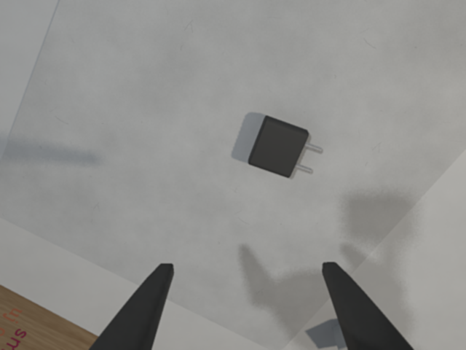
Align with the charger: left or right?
Right
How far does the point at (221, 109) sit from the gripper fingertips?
Approx. 0.142 m
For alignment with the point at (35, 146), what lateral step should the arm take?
Left: 0.177 m
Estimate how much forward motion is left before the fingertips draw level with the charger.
Approx. 0.113 m
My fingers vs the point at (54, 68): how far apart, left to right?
Left: 0.148 m
